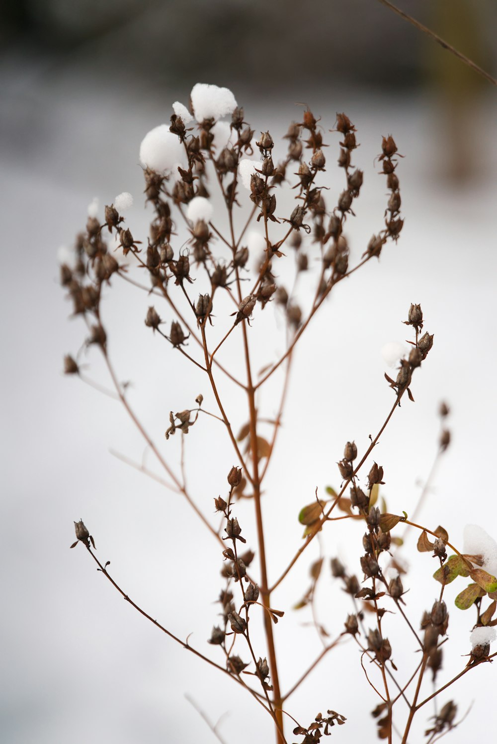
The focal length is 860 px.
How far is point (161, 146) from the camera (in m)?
0.314
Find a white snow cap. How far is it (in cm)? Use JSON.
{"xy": [161, 151], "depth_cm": 31.5}
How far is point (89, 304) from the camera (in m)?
0.370
